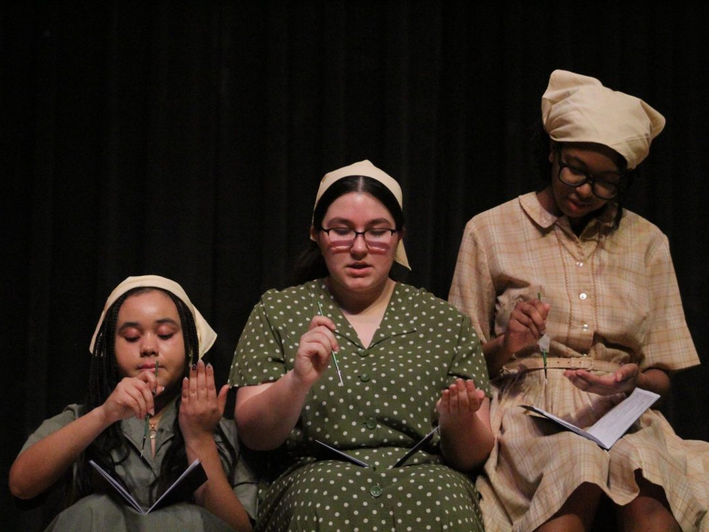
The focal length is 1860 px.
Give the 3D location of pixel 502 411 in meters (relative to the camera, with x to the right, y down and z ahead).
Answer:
(0.42, 0.41, 5.29)

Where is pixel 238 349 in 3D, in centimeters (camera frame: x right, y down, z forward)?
(-32, 23, 512)

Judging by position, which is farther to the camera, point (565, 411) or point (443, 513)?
point (565, 411)

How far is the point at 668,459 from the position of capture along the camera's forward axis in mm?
4681

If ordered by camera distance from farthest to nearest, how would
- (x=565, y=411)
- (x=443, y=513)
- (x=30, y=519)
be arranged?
(x=30, y=519)
(x=565, y=411)
(x=443, y=513)

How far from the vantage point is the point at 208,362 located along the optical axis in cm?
640

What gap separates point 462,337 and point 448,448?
435 mm

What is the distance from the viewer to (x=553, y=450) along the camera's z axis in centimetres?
467

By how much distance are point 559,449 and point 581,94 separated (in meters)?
1.18

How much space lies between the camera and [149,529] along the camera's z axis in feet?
14.3

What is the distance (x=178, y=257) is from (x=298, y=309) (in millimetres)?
1211

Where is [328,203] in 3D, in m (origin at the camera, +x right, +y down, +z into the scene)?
(-0.07, -0.18, 5.29)

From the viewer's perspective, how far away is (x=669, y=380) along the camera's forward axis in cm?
555

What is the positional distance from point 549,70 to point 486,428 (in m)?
2.10

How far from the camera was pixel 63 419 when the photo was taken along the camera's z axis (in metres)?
5.03

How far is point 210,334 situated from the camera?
5.43 metres

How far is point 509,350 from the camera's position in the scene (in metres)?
5.22

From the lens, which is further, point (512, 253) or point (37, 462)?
point (512, 253)

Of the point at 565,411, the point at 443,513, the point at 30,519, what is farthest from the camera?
the point at 30,519

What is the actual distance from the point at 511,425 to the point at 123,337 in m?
1.09

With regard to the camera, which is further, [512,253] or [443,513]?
[512,253]

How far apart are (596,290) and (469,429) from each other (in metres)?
0.84

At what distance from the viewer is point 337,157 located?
644cm
